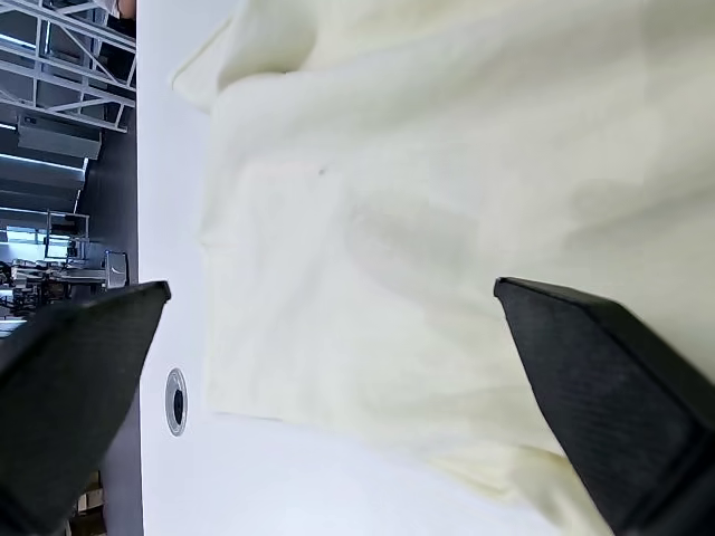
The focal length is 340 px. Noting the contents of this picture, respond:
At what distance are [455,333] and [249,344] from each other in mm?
168

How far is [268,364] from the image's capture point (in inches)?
8.90

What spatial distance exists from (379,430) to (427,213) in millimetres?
99

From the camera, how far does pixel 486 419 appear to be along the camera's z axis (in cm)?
11.6

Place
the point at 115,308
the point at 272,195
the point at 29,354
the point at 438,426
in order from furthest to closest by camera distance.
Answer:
the point at 272,195, the point at 438,426, the point at 115,308, the point at 29,354

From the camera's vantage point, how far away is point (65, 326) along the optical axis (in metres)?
0.061

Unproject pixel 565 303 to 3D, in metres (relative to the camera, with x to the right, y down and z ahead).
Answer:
(0.042, 0.004, 0.067)

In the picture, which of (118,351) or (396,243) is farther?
(396,243)

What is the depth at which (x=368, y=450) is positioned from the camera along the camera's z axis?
159 mm

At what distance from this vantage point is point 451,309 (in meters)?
0.129

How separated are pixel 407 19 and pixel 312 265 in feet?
0.404

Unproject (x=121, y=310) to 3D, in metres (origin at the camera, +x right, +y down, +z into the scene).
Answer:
(-0.053, 0.007, 0.077)

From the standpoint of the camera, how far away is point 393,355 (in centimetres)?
14.9

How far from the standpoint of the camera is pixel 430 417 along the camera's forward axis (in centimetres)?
13.4

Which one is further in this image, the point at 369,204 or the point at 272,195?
the point at 272,195

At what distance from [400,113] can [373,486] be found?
0.549 feet

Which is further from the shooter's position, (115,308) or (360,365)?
(360,365)

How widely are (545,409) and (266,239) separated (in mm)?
197

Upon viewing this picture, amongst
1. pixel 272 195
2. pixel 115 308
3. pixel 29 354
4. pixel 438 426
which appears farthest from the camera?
pixel 272 195

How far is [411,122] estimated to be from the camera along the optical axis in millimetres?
141

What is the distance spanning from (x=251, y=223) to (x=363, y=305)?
127 millimetres

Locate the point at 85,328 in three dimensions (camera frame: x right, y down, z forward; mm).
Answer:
(-52, 9, 66)

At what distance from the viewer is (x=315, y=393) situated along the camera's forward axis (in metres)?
0.189
